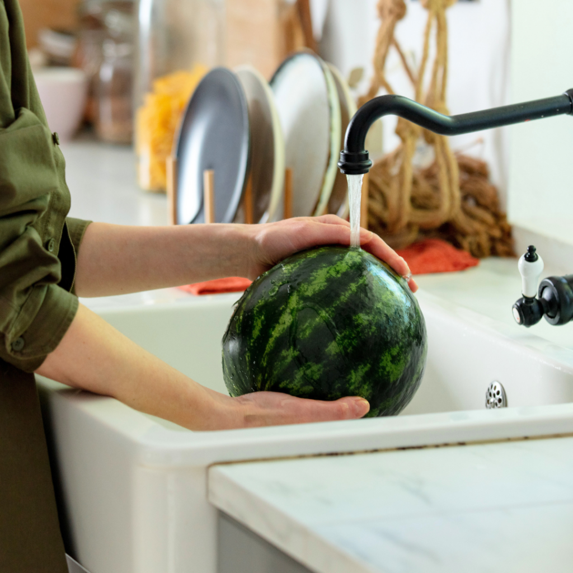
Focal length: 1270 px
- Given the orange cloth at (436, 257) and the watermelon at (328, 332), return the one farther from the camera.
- The orange cloth.
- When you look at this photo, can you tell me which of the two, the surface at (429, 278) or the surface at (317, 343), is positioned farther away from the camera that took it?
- The surface at (429, 278).
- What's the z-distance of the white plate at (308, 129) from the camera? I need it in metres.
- 1.94 m.
